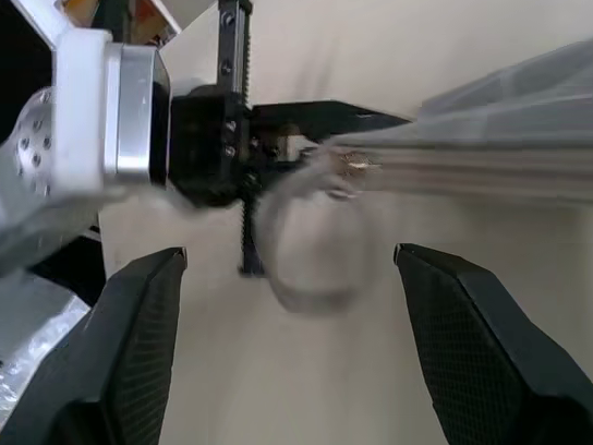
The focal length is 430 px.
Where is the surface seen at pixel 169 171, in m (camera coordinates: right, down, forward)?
(-0.047, -0.019, 0.157)

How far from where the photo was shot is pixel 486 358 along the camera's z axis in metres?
0.06

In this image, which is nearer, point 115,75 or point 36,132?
point 115,75

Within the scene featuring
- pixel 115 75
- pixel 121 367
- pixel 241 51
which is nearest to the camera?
pixel 121 367

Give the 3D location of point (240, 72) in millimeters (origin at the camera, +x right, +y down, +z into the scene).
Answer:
(-24, -64, 184)

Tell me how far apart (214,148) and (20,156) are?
0.12 m

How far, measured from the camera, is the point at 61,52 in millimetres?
118

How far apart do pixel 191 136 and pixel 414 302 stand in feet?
0.34

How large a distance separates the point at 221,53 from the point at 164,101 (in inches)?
1.97

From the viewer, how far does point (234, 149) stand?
16.1 cm

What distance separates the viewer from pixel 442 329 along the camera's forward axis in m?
0.08

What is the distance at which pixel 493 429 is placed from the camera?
6.3 centimetres

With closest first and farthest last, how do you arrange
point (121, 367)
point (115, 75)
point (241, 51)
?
1. point (121, 367)
2. point (115, 75)
3. point (241, 51)

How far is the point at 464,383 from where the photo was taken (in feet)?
0.23

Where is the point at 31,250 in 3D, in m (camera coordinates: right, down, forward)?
(-0.145, 0.015, 0.226)

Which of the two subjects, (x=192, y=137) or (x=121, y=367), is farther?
(x=192, y=137)

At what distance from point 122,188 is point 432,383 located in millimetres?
106

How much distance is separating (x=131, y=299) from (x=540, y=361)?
2.46 inches

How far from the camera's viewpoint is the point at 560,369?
63 mm

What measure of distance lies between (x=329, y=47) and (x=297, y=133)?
0.20 metres

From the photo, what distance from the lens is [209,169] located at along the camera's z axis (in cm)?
15.9

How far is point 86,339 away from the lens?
0.201 feet

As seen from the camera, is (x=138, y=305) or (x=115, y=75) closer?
(x=138, y=305)
